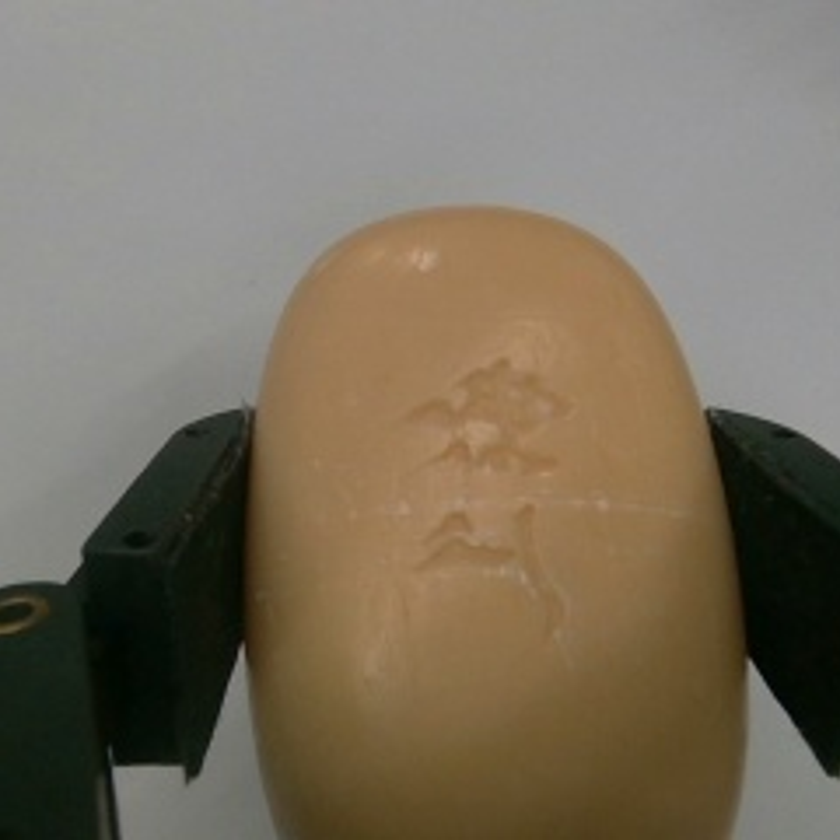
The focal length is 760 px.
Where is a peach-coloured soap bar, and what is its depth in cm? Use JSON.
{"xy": [495, 589], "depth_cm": 7.3}
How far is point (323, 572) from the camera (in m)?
0.076
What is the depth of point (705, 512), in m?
0.082
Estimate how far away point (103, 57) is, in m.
0.237
